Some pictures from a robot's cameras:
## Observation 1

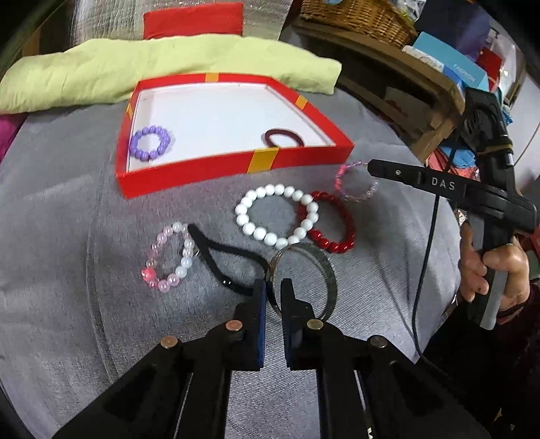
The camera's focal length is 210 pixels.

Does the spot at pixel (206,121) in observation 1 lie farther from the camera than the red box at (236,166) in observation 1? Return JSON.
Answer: {"result": true}
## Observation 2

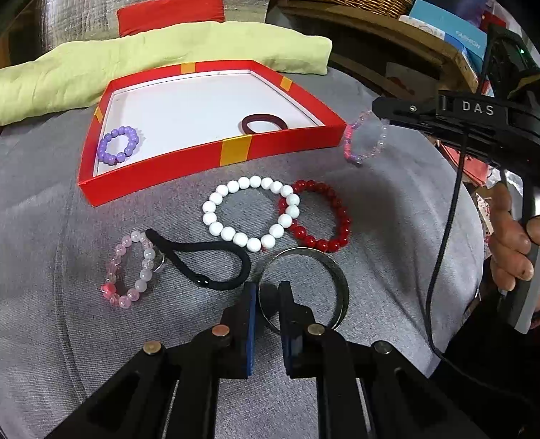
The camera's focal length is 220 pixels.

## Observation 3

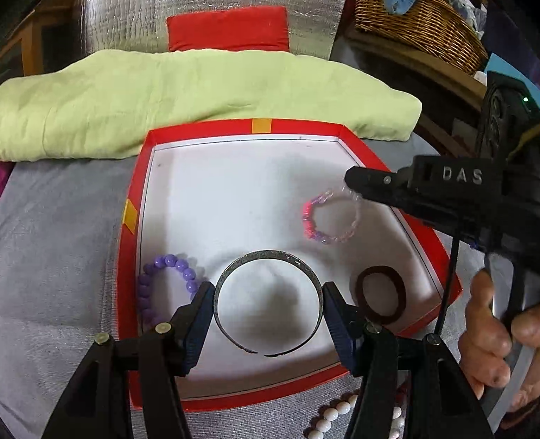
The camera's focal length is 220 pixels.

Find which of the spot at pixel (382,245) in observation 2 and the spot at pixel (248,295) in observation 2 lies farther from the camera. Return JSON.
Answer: {"result": "spot at pixel (382,245) in observation 2"}
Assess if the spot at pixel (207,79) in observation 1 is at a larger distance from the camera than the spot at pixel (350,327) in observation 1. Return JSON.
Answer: {"result": true}
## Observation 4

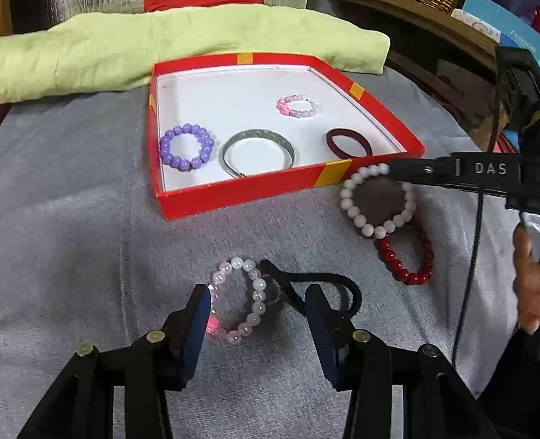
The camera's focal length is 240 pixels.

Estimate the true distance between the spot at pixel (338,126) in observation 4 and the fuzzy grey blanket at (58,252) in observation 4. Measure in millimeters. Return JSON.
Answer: {"result_mm": 303}
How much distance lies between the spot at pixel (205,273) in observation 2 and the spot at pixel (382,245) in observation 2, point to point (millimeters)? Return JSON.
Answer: {"result_mm": 143}
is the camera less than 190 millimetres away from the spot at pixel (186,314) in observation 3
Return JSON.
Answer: {"result": true}
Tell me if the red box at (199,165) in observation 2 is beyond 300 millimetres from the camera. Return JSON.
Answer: {"result": false}
